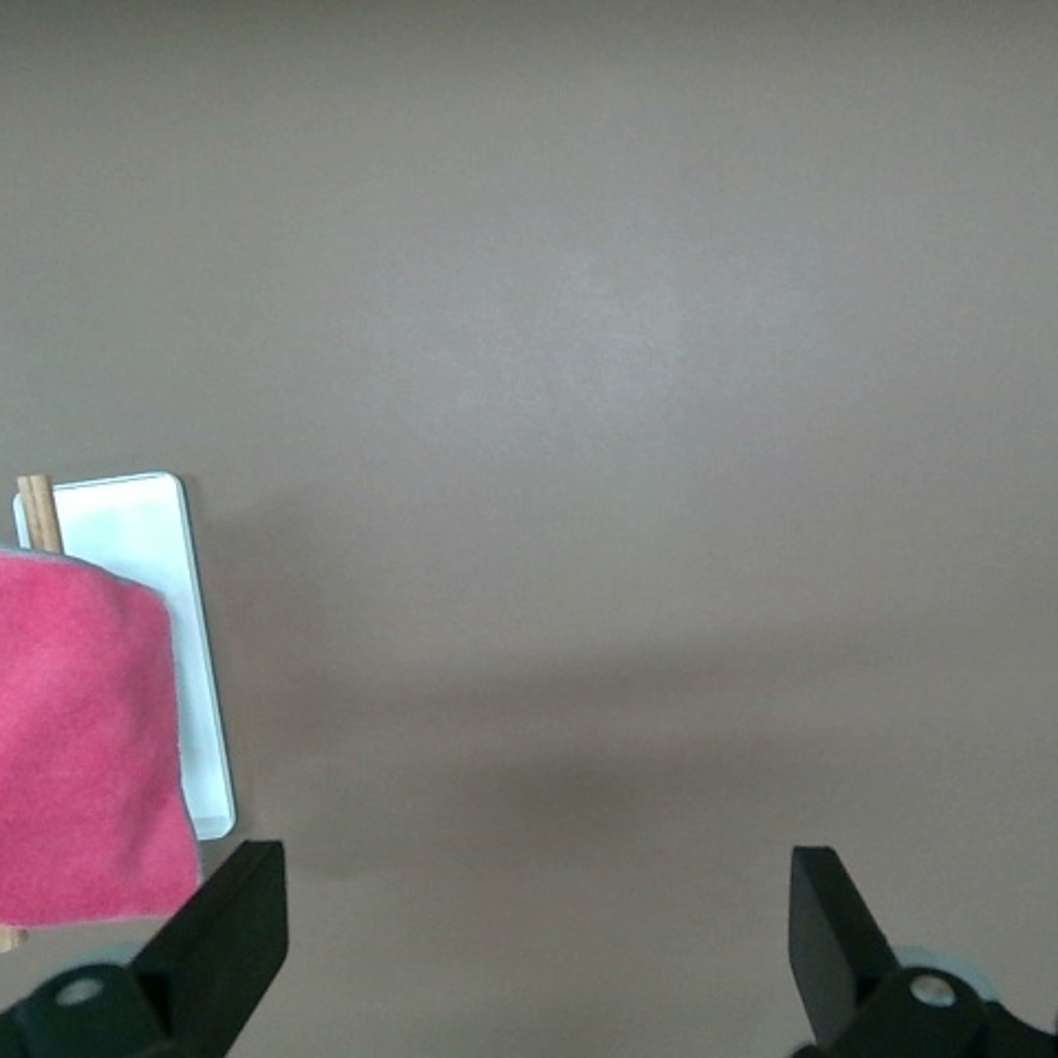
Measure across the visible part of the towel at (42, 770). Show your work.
Actual size ≈ 19.6 cm
Edges: (36, 552), (47, 924)
Size in pixels = √((47 − 36)² + (924 − 552)²) = 372 px
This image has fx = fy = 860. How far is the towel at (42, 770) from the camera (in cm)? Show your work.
Depth = focal length × actual size / size in pixels = 860 × 19.6 / 372 = 45.3 cm
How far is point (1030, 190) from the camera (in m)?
0.521
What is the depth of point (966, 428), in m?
0.534
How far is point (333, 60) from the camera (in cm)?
52.0
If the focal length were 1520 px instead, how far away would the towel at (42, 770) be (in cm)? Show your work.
Depth = focal length × actual size / size in pixels = 1520 × 19.6 / 372 = 80.1 cm
